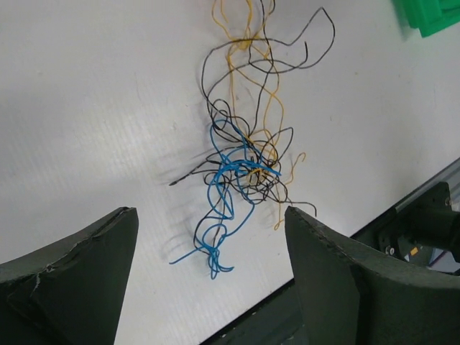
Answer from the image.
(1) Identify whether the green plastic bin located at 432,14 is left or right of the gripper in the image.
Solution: To line up with the green plastic bin located at 432,14, the gripper must shift right.
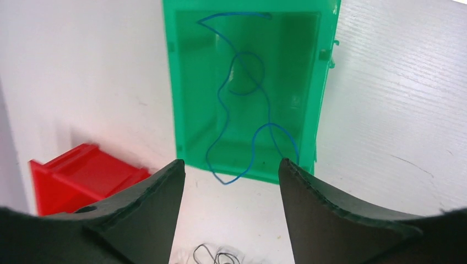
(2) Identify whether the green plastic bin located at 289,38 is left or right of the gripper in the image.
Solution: To line up with the green plastic bin located at 289,38, the gripper must shift right.
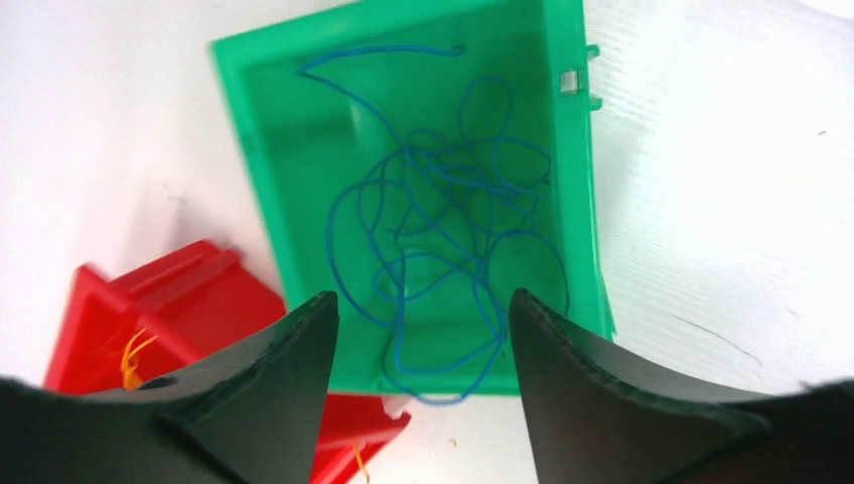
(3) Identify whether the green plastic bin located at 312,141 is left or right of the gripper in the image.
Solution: To line up with the green plastic bin located at 312,141, the gripper must shift left.
